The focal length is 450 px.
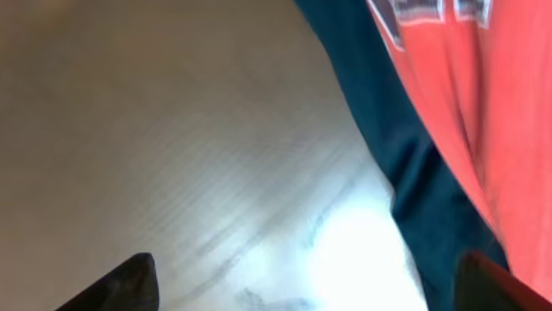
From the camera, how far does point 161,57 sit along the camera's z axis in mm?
220

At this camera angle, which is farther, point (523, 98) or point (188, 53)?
point (188, 53)

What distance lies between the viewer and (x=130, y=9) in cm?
21.2

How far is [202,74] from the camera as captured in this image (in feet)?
0.73

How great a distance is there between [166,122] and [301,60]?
7.5 centimetres

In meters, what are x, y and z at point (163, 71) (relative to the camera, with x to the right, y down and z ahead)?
(-0.055, -0.041, 0.223)

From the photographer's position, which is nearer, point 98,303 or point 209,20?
point 98,303

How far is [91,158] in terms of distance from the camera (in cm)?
24.2

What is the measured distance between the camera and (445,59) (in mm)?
143

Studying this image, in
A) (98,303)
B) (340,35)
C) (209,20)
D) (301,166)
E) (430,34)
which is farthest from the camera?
(301,166)

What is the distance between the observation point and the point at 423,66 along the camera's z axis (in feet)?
0.48

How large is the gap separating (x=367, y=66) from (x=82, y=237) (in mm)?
183

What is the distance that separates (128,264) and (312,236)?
0.564 ft

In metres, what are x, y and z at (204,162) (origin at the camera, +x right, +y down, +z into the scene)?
(-0.037, 0.003, 0.239)

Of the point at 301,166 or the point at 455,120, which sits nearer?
the point at 455,120

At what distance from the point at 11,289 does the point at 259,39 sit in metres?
0.20

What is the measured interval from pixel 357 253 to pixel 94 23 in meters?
0.18

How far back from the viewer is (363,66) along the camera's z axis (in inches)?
7.13

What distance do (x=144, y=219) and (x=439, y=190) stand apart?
0.16 m

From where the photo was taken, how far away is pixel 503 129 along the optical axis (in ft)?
0.49

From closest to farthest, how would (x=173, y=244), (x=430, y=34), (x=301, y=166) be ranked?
(x=430, y=34) < (x=301, y=166) < (x=173, y=244)

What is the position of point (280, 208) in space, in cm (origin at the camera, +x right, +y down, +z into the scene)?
(0.3, 2.8, 24.7)

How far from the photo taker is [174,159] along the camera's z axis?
239 mm
